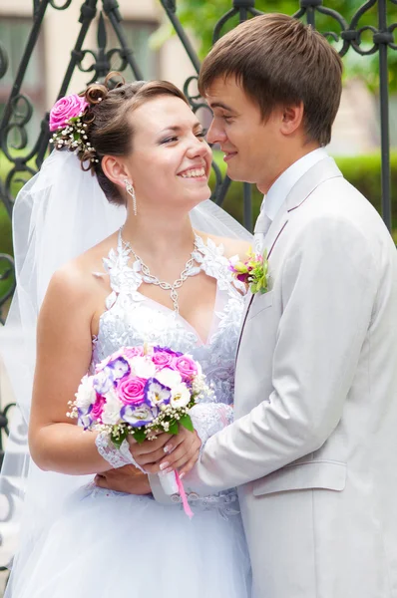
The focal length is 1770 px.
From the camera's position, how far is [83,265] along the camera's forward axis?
584 centimetres

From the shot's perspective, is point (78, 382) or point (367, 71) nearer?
point (78, 382)

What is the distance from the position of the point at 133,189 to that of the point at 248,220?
1.60 meters

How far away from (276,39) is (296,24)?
16 cm

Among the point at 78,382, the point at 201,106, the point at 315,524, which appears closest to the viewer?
the point at 315,524

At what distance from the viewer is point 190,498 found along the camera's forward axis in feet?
17.4

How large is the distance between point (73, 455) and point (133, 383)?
1.04 meters

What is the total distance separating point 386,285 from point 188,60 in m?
34.3

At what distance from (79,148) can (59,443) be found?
122 centimetres

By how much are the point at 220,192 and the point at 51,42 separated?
99.3 feet

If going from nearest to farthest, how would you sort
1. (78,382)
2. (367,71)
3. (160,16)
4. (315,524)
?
1. (315,524)
2. (78,382)
3. (367,71)
4. (160,16)

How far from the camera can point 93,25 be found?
120 feet

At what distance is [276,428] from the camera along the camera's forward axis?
4.49m

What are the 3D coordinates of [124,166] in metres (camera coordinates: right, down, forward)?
(-0.25, -0.45, 6.07)

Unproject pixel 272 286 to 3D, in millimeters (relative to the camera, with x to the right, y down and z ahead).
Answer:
(196, -33, 4685)

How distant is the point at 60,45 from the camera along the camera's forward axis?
3754 centimetres

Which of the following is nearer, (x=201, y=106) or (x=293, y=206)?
(x=293, y=206)

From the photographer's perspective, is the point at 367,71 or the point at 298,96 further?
the point at 367,71

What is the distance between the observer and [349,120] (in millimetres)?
39456

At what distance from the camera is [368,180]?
29.8 metres

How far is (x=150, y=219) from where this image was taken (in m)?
6.01

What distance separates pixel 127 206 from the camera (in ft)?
20.3

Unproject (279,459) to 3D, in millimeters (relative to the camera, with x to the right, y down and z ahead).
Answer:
(208, 412, 4539)
